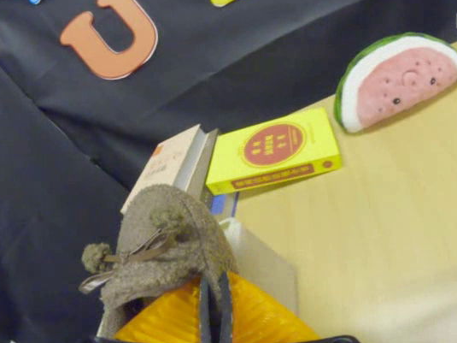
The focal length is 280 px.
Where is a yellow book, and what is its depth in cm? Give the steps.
Position in the image: (281, 150)
Edge pixels: (210, 167), (334, 136)
Apparent size = sqrt((334 - 210)^2 + (167 - 136)^2) = 128 px
True size: about 25.7 cm
Distance = focal length * true size / apparent size = 280 * 25.7 / 128 = 56.2 cm
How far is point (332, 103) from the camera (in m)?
0.621
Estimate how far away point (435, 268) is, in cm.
23.2
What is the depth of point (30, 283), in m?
0.666
